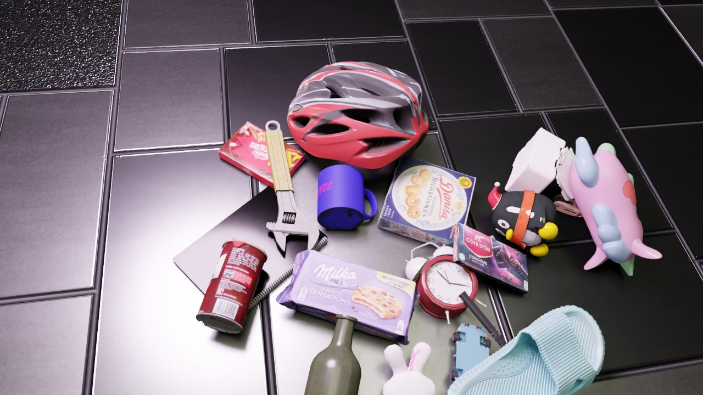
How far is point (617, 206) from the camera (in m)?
0.793
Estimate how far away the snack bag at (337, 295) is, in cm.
77.5
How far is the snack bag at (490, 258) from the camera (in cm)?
82.4
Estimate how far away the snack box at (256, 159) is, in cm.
92.6
